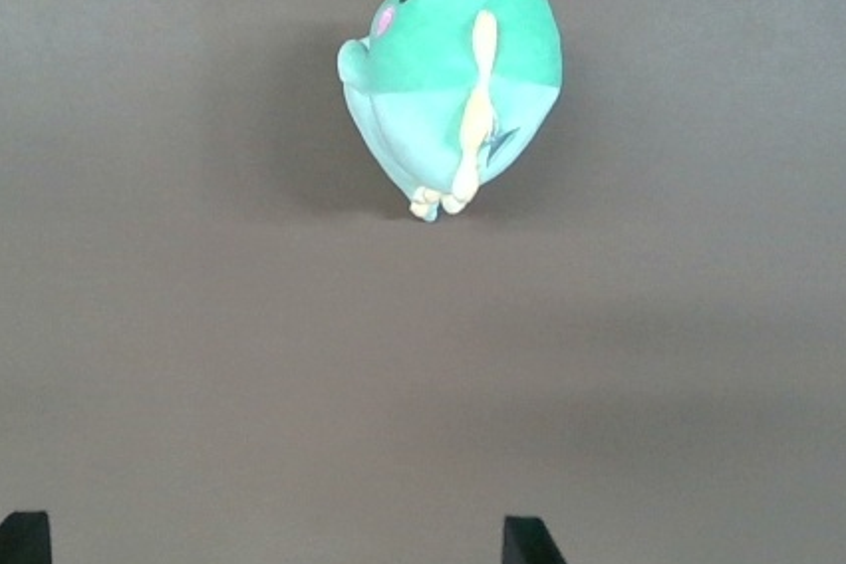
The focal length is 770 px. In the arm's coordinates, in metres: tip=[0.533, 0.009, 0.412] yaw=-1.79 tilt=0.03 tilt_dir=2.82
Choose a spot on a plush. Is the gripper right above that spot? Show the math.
Plush: pixel (455, 74)
Going straight down, the gripper lands at: (316, 254)
Gap right in the picture ≈ 0.073 m
Gap up in the picture ≈ 0.116 m
Picture right, in the arm's axes = (cos(yaw), sin(yaw)) = (cos(-1.79), sin(-1.79)) = (-0.217, -0.976)
Picture up, in the arm's axes = (-sin(yaw), cos(yaw)) = (0.976, -0.217)
Move = gap right × picture right + gap up × picture up = 0.073 × (-0.217, -0.976) + 0.116 × (0.976, -0.217) = (0.097, -0.096) m
New position = tip + move = (0.533, 0.009) + (0.097, -0.096) = (0.630, -0.087) m
Distance to move = √(0.097² + (-0.096)²) = 0.136 m
Lined up (within 0.02 m)? 0.136 ≥ 0.02, so no
